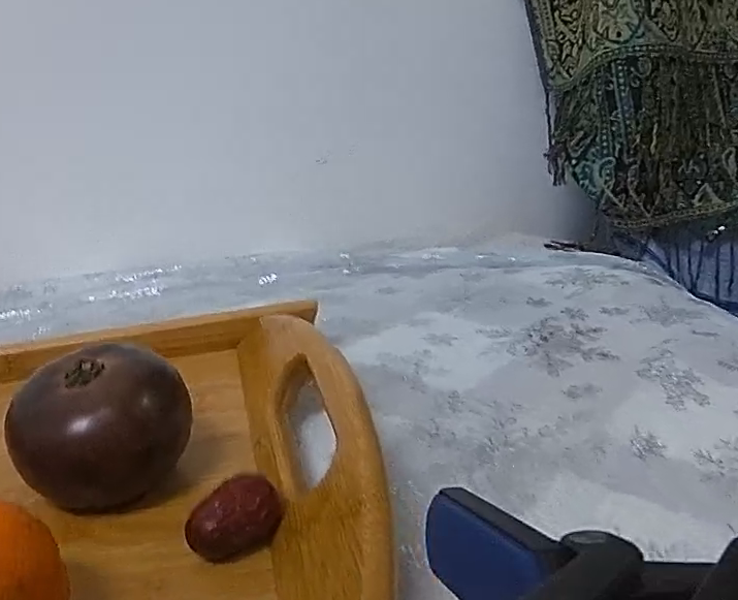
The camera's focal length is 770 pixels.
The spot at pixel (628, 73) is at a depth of 23.3 in.
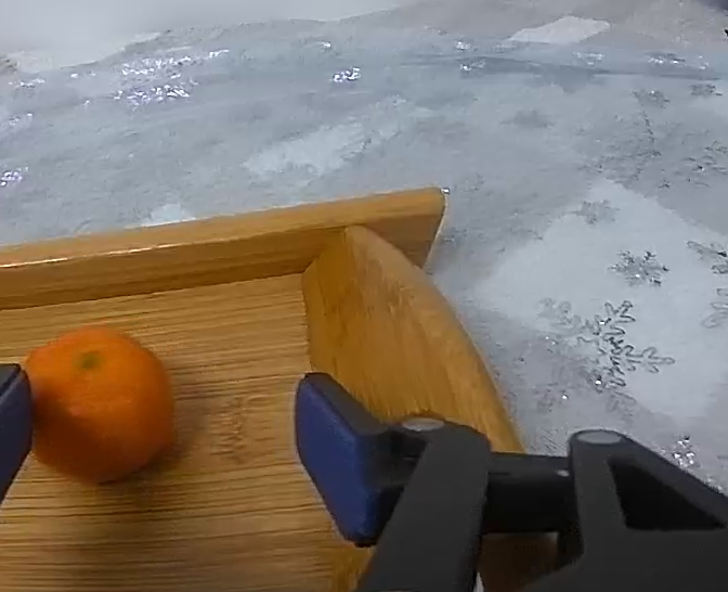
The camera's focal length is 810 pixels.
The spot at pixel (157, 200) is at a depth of 11.8 in.
